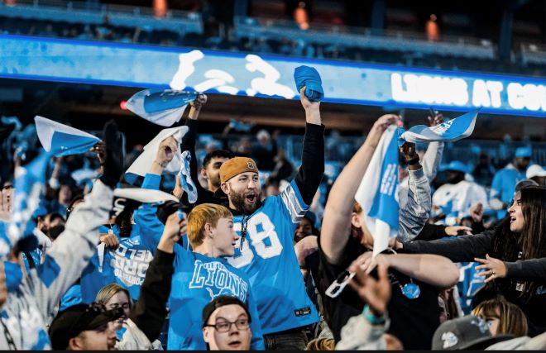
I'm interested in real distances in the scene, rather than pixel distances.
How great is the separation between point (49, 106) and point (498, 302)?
19.8 m

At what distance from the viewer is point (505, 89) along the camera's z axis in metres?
8.88

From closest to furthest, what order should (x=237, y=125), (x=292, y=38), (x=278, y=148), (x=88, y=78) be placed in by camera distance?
1. (x=88, y=78)
2. (x=278, y=148)
3. (x=237, y=125)
4. (x=292, y=38)

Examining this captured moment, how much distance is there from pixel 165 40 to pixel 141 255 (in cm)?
1919

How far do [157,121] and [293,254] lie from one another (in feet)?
4.98

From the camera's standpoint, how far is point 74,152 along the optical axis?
5055 millimetres

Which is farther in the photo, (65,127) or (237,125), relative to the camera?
(237,125)

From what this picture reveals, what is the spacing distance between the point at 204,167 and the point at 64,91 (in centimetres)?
1717

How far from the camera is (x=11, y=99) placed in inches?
849

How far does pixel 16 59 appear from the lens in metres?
7.92

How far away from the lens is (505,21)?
33.4 meters

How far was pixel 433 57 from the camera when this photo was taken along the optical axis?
89.2 ft

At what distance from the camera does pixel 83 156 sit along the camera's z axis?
13.7 metres

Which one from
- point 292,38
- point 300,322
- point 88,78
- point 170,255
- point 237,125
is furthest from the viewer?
point 292,38

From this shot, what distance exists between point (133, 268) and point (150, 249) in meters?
0.66

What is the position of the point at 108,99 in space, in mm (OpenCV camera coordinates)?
(-4893, -2293, 23000)

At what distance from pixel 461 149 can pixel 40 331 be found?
14.5m

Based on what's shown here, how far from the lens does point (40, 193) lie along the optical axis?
168 inches

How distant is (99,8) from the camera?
2484cm

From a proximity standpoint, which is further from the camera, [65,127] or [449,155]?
[449,155]

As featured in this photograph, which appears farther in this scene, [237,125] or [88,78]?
[237,125]

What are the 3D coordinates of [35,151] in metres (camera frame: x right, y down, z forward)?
(-3.02, -0.32, 9.81)

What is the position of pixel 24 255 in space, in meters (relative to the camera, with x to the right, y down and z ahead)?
(-1.50, 0.48, 4.67)
